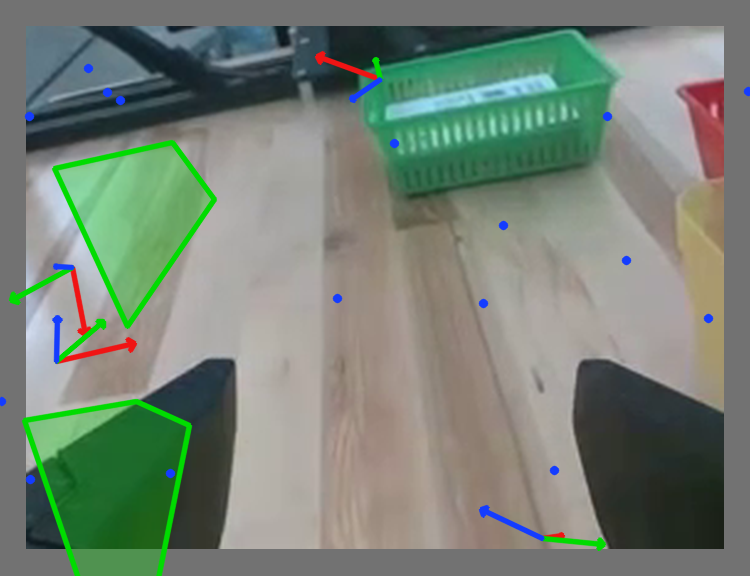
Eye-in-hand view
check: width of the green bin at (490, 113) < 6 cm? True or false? false
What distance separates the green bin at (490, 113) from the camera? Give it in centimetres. 47.4 cm
